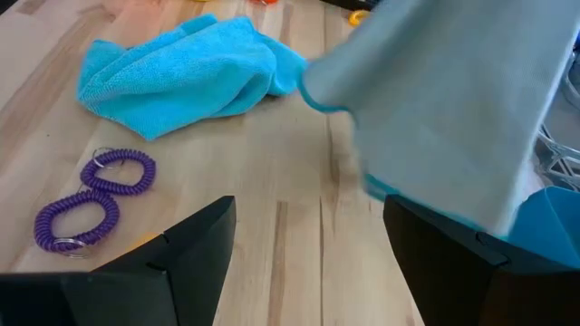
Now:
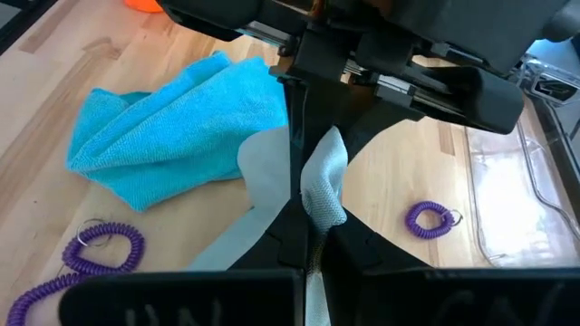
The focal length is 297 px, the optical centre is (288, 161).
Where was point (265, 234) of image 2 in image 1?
on the gripper
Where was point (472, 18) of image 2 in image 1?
moved
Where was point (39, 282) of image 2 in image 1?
[60, 197]
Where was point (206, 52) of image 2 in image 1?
[195, 15]
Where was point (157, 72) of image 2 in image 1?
[151, 32]
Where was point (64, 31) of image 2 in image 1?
out of view
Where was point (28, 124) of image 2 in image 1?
[33, 72]
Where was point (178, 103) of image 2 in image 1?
[177, 43]
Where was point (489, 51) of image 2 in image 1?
moved
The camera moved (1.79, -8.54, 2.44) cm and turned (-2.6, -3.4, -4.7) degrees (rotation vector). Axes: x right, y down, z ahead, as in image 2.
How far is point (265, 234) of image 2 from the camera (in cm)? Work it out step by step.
Match in image 1: it moves with the camera, so can't triangulate
Depth ~ 7.4 cm
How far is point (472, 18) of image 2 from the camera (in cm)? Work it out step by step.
Match in image 1: it moved, so can't triangulate
Depth ~ 9.2 cm
